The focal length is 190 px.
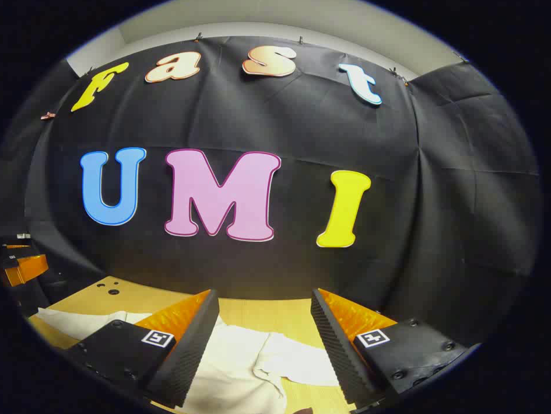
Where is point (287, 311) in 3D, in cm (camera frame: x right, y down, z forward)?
(5.1, 45.1, 61.4)

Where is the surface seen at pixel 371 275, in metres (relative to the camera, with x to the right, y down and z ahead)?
(0.443, 0.349, 0.721)

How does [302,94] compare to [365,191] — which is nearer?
[302,94]

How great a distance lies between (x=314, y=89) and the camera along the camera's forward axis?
22.03 inches

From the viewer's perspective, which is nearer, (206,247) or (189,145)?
(189,145)

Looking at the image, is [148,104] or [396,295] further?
[396,295]

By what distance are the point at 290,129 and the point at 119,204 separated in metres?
0.657

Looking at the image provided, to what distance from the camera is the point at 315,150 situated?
0.587 m

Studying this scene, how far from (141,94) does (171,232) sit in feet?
2.020

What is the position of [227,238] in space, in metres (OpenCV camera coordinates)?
(-0.156, 0.117, 0.590)

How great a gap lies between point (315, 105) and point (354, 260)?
0.697 metres

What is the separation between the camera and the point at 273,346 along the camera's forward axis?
386mm

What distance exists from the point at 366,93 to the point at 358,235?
0.694m

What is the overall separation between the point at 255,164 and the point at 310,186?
7.77 inches

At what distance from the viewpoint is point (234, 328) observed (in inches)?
17.73

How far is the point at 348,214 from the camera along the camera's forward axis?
646mm

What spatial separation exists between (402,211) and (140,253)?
1090mm

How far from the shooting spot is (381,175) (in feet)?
2.155

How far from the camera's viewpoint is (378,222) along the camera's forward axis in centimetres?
68.6

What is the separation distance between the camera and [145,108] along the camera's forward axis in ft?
1.534

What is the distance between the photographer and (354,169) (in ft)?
2.051
